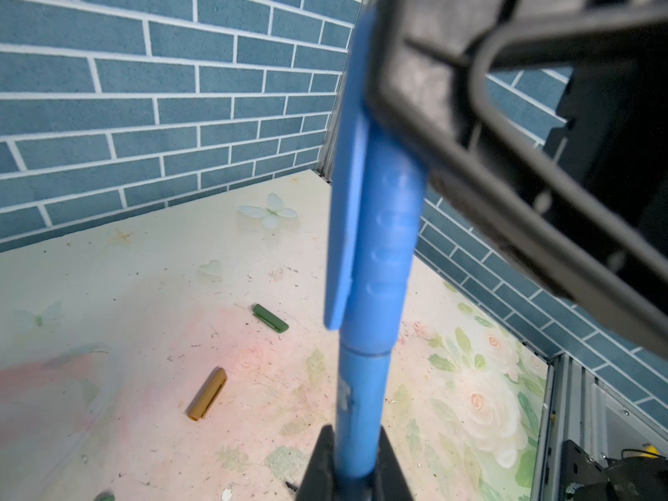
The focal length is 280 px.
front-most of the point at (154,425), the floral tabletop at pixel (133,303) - the point at (154,425)
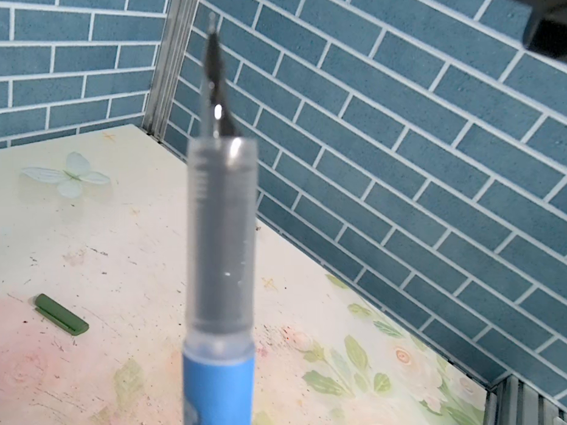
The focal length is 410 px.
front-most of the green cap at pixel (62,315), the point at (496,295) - the green cap at pixel (62,315)
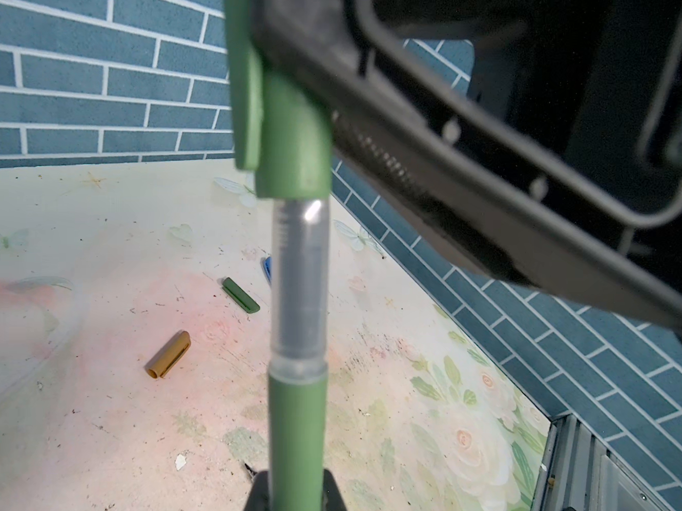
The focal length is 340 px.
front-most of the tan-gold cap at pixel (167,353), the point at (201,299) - the tan-gold cap at pixel (167,353)
